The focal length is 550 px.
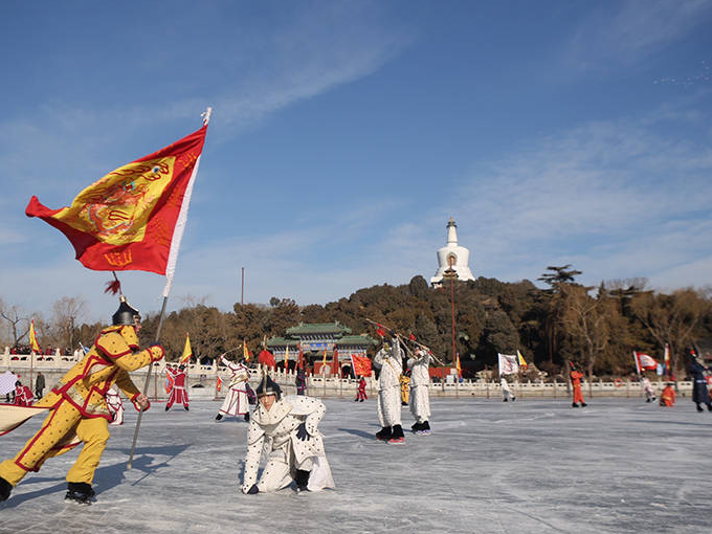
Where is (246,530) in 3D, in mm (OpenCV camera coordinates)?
(-869, 2089, 4279)

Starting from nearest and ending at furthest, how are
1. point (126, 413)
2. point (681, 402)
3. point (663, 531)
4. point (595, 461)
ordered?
point (663, 531) → point (595, 461) → point (126, 413) → point (681, 402)

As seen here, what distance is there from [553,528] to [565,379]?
4512 cm

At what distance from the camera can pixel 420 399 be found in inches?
477

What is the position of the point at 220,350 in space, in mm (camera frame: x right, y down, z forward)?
(-14325, 8811, 57004)

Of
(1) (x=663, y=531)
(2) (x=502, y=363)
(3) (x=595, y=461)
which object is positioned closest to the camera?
(1) (x=663, y=531)

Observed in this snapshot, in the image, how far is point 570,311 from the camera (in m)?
51.0

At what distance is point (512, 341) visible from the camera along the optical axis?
186 feet

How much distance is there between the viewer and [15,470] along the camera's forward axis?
473cm

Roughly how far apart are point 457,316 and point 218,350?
2748 cm

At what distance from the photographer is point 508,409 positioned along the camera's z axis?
24.1m

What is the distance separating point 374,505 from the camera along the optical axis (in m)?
5.23

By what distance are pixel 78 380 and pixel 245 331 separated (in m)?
56.2

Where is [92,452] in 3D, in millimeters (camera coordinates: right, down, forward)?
(-2567, 1814, 5194)

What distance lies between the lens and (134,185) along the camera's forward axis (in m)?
6.85

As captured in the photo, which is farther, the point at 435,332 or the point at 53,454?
the point at 435,332

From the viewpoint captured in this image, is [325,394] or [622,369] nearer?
[325,394]

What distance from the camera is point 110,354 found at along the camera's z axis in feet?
17.4

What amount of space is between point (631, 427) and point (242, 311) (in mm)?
52942

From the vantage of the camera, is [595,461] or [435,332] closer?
[595,461]

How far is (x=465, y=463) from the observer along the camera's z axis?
26.5 feet

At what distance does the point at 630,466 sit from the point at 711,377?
4048 cm

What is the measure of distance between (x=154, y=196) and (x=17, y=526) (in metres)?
4.10
